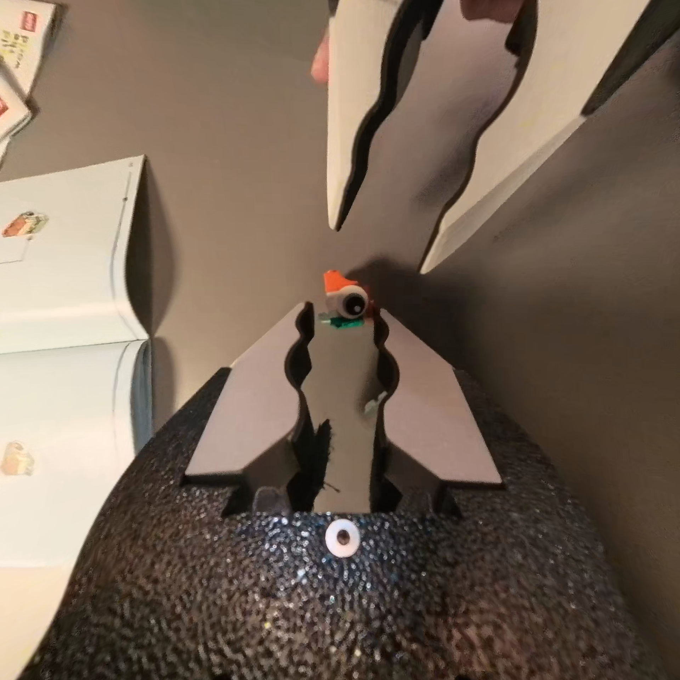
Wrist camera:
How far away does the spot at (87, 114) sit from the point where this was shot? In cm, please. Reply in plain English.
Relative to the camera, the spot at (87, 114) sits at a depth of 19.2 cm.
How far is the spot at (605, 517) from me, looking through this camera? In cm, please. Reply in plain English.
Measured from the camera, the spot at (605, 517) is 13.3 cm away.
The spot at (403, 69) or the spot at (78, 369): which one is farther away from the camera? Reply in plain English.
Of the spot at (403, 69) and the spot at (78, 369), the more remote from the camera is the spot at (78, 369).
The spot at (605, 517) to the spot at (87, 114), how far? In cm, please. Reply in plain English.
Measured point to point, the spot at (605, 517) and the spot at (87, 114) are 38.0 cm apart.
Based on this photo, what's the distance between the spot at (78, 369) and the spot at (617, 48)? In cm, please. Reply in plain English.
The segment joining the spot at (78, 369) and the spot at (617, 48) has a length of 25.3 cm.
